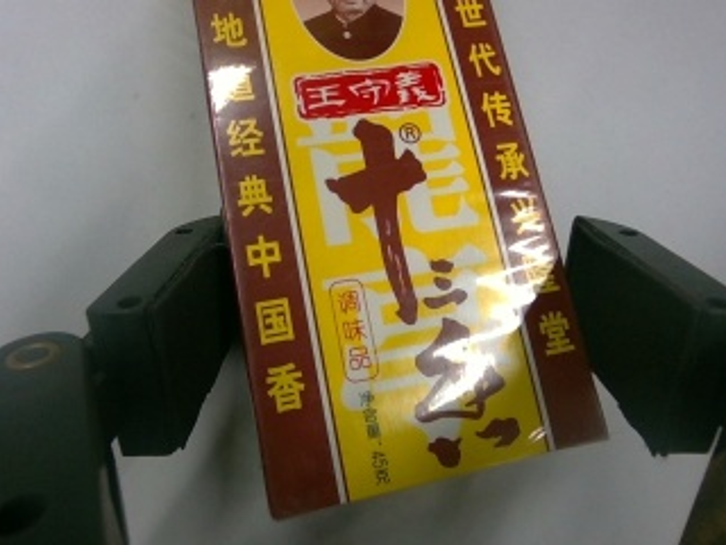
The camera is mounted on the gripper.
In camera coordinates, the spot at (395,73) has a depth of 9.4 centimeters.
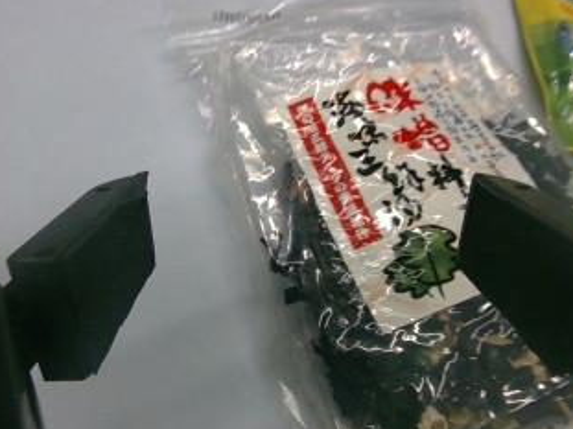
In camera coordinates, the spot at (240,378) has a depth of 15.8 centimeters.
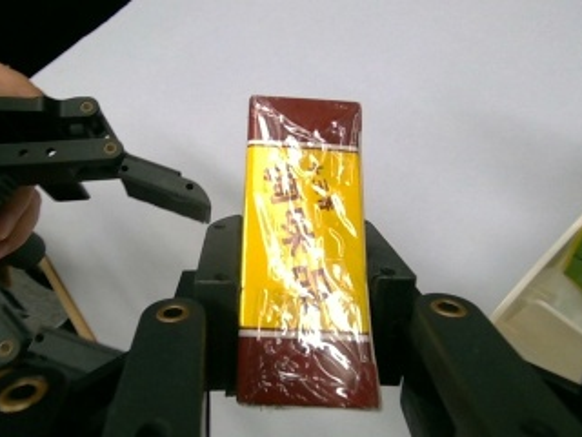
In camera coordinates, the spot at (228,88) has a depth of 37.7 centimeters.
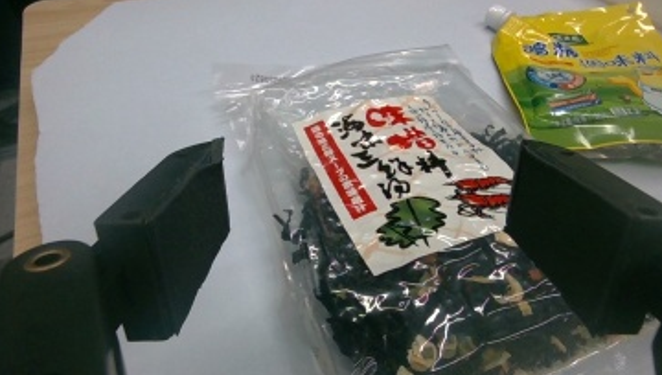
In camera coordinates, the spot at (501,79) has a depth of 32.1 centimeters.
